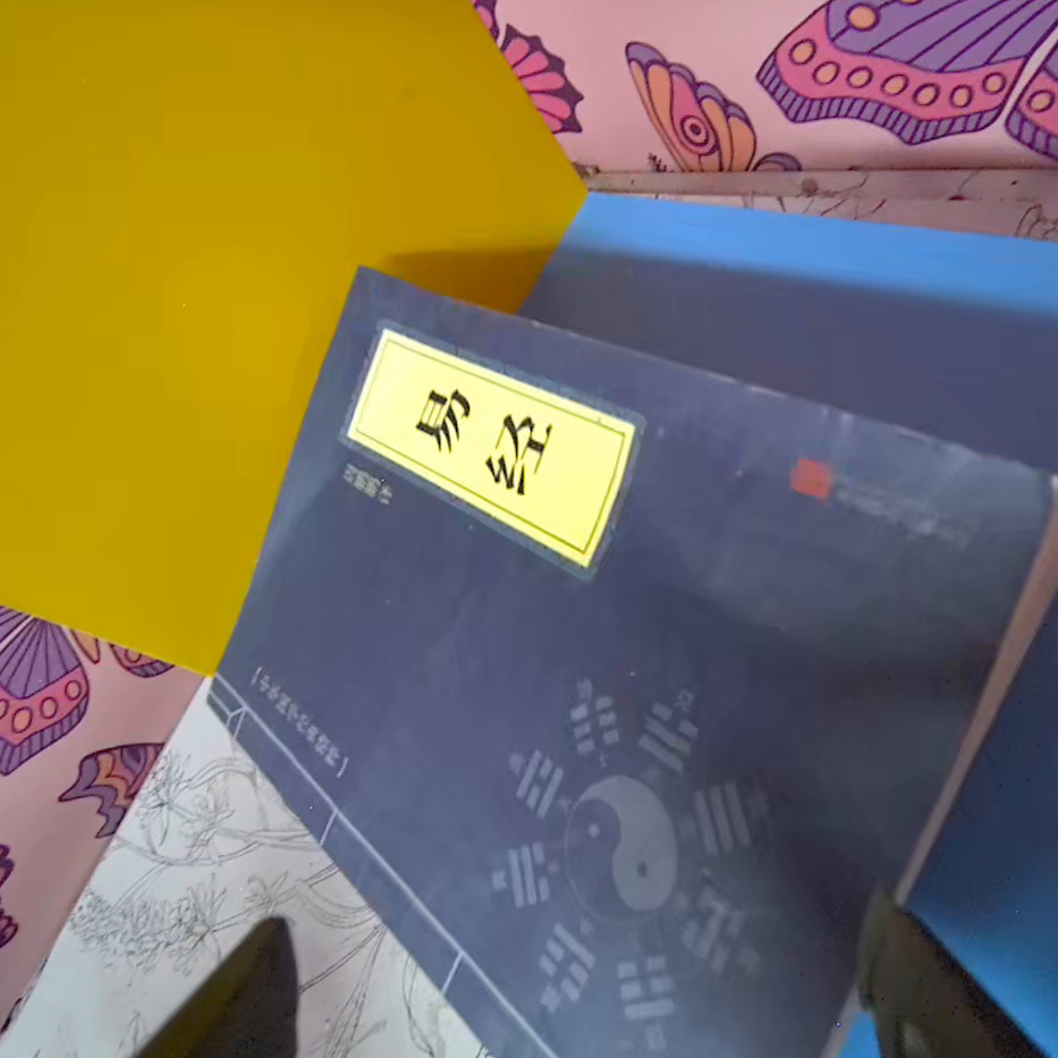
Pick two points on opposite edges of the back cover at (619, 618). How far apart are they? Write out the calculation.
Physical size ≈ 13.5 cm
Edges: (468, 1020), (712, 375)
Size in the image = sqrt((712 - 468)^2 + (1020 - 375)^2) = 690 px
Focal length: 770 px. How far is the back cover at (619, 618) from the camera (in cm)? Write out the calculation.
Distance = focal length * physical size / size in the image = 770 * 13.5 / 690 = 15.1 cm
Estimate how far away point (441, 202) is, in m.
0.241
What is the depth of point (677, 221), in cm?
25.2
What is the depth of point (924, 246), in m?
0.201
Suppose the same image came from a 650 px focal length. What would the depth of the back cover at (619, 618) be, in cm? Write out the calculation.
Distance = focal length * physical size / size in the image = 650 * 13.5 / 690 = 12.7 cm
